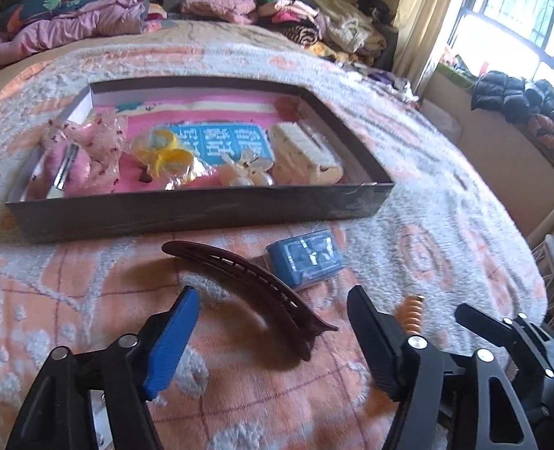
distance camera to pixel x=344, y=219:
8.4in
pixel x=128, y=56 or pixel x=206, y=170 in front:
Pixel x=206, y=170
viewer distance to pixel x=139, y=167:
7.5in
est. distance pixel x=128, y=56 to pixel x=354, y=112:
20.3in
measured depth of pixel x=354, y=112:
16.0in
